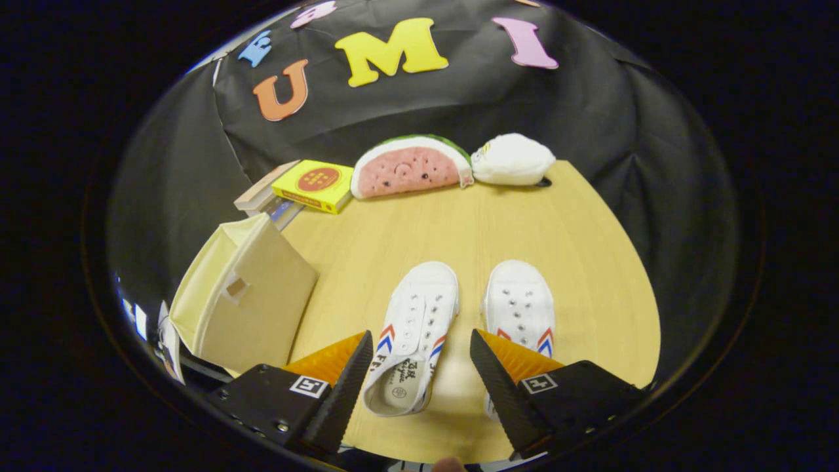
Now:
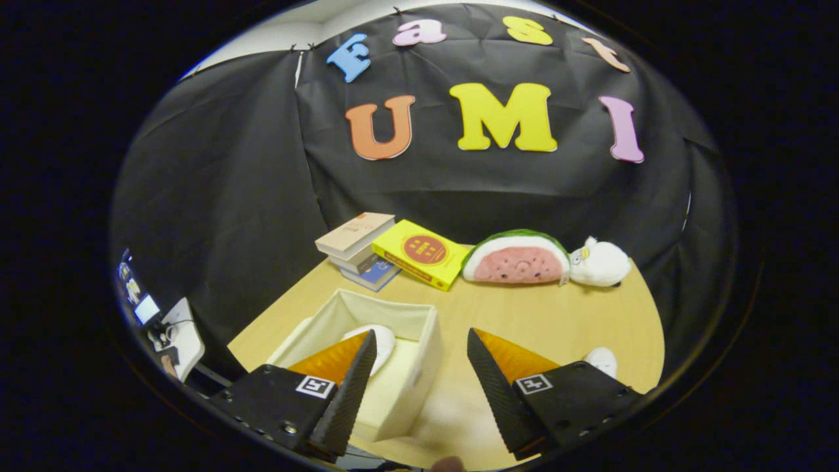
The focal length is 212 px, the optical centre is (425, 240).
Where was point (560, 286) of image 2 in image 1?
[464, 189]
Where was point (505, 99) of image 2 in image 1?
[386, 37]
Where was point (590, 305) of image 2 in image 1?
[506, 208]
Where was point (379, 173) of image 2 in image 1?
[287, 128]
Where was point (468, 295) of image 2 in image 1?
[356, 214]
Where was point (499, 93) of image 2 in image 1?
[381, 34]
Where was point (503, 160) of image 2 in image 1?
[395, 86]
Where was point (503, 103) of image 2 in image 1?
[385, 40]
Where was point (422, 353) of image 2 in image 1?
[241, 251]
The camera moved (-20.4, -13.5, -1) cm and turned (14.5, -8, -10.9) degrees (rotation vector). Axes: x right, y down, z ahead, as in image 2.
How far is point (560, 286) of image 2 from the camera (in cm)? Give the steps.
In image 1: (464, 189)
Lens distortion: too large to triangulate
Estimated depth ≈ 49.0 cm
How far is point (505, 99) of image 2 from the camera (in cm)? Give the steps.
In image 1: (386, 37)
Lens distortion: too large to triangulate
Estimated depth ≈ 53.6 cm
